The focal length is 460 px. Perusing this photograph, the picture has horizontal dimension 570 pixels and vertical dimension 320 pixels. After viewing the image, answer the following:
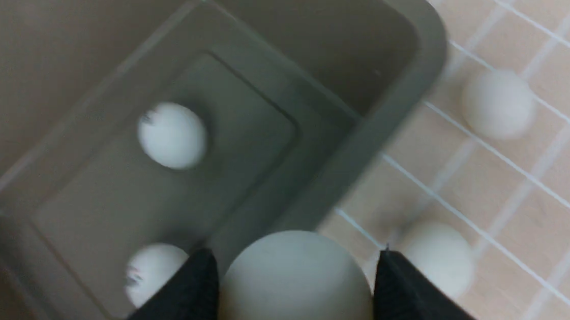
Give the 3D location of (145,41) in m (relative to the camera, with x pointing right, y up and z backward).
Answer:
(-0.102, 0.087, -0.340)

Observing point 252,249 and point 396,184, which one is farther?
point 396,184

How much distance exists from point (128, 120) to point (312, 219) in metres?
0.183

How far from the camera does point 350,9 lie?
0.255 m

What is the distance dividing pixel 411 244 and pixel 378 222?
3.6 cm

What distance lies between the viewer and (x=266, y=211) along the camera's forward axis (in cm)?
28.7

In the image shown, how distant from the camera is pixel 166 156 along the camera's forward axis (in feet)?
0.917

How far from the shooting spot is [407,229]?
276mm

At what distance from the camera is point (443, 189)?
28.3cm

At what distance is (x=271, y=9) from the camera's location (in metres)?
0.314

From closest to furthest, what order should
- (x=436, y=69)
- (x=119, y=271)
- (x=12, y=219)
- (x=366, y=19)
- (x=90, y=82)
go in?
(x=436, y=69)
(x=366, y=19)
(x=119, y=271)
(x=12, y=219)
(x=90, y=82)

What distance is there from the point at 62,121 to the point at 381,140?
0.234 metres

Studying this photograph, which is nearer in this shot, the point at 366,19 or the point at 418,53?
the point at 418,53

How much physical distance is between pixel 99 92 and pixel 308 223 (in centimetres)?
21.1

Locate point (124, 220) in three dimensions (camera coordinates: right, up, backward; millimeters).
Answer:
(-103, -39, -295)

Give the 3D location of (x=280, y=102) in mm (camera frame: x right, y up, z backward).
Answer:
(-3, 39, -312)

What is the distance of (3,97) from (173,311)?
0.278 metres

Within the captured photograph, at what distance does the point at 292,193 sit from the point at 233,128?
0.061 m

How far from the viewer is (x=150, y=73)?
13.01 inches

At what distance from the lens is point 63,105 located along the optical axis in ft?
1.076

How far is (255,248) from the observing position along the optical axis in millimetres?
109

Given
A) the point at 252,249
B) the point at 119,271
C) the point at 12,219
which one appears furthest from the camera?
the point at 12,219
